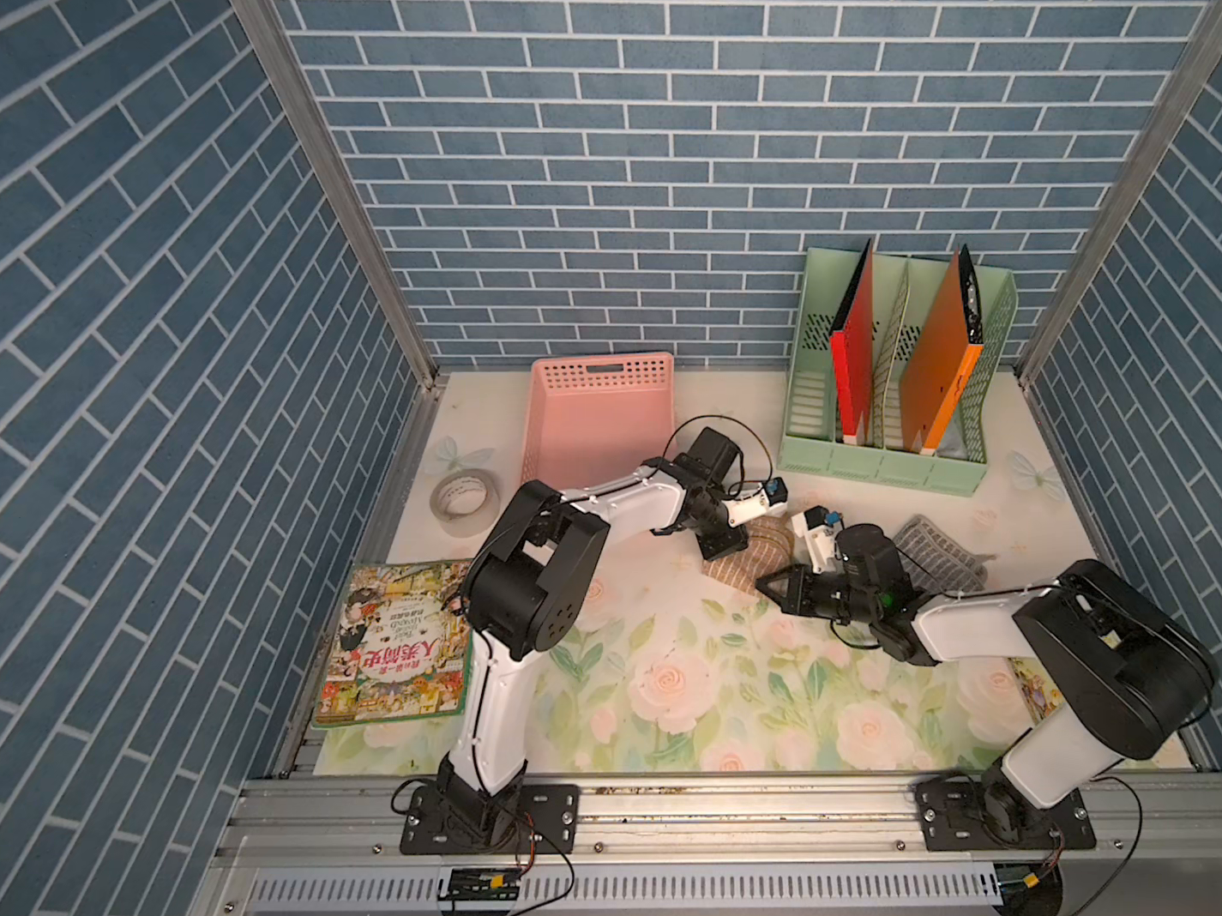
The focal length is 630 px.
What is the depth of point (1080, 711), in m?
0.49
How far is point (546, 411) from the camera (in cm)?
115.4
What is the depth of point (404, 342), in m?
1.19
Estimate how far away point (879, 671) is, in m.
0.87
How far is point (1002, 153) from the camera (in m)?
0.94
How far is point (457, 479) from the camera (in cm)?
102.6
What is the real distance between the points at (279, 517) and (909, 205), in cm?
101.8
